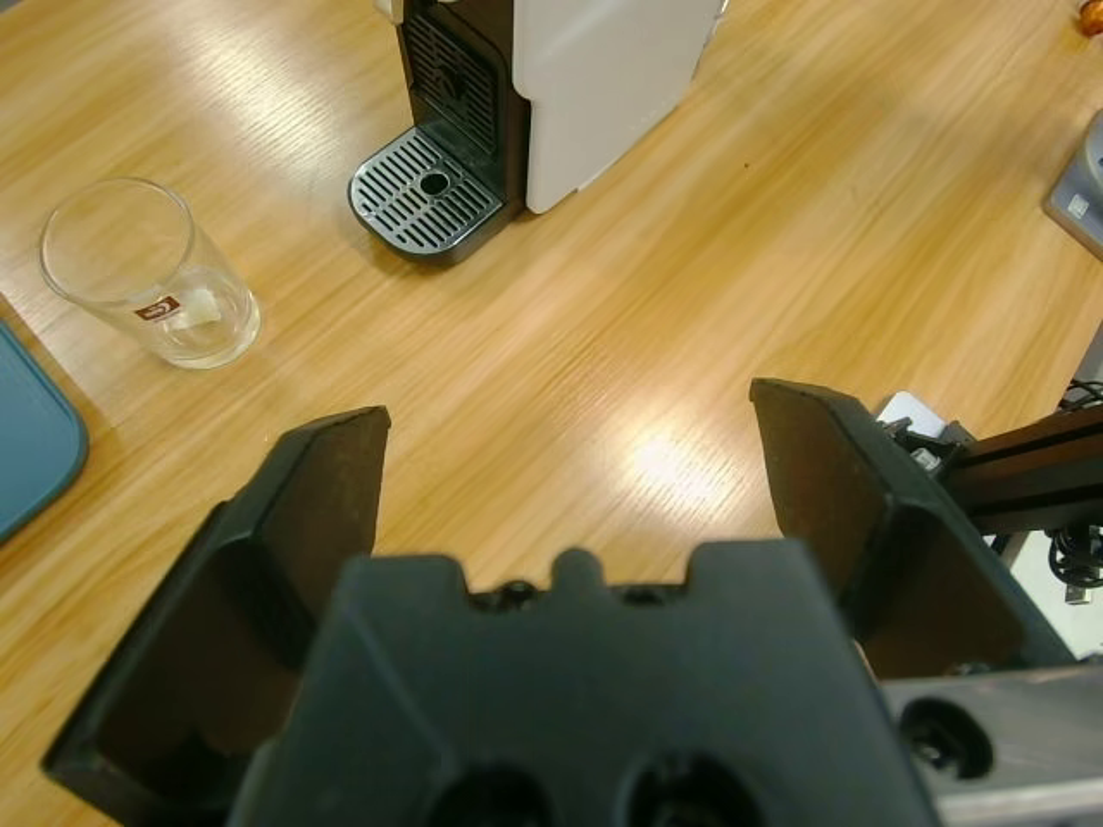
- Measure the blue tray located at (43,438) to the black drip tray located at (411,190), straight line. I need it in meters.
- 0.261 meters
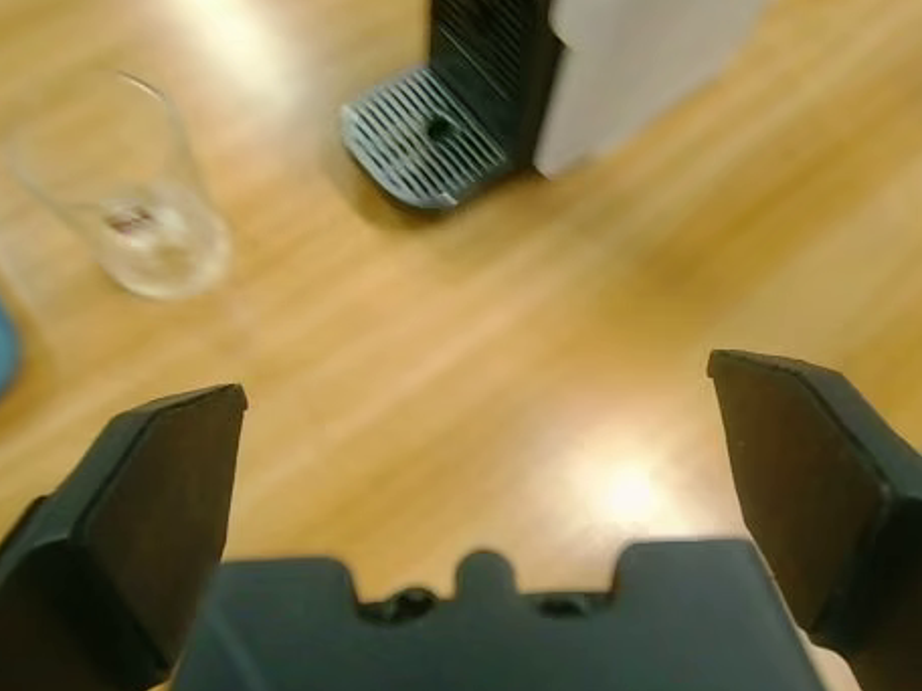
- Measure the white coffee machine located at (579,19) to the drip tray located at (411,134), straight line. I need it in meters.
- 0.117 meters
